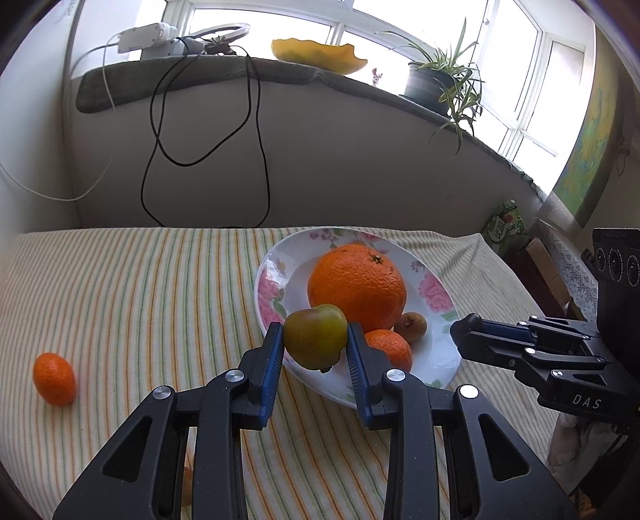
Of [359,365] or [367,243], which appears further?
[367,243]

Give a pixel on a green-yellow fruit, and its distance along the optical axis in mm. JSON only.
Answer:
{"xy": [316, 341], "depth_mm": 107}

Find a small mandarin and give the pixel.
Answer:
(390, 352)

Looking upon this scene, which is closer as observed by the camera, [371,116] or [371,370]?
[371,370]

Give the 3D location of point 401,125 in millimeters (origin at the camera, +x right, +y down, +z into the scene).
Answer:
(171, -281, 416)

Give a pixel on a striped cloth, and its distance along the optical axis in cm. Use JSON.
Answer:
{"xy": [140, 288], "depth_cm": 16.8}

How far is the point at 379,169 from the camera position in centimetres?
47.7

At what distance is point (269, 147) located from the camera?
38.7cm

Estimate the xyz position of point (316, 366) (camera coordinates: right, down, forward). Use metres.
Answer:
(0.000, 0.048, 0.111)

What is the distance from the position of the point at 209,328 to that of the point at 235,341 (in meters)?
0.022

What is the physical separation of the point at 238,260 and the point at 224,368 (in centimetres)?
10.7

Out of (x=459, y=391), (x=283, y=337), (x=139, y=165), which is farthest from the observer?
(x=139, y=165)

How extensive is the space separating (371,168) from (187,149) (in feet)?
1.169

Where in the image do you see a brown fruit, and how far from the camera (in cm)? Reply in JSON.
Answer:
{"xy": [411, 326], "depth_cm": 18.4}

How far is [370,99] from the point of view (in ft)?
1.196

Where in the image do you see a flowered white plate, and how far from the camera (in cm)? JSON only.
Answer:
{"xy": [276, 276], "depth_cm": 18.7}

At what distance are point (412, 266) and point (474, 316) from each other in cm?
10.7

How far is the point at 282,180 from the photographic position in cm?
44.3

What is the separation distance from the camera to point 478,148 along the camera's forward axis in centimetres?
49.0

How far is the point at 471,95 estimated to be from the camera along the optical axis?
0.983ft

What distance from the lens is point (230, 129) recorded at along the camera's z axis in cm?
34.0

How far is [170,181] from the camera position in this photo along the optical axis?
0.366m
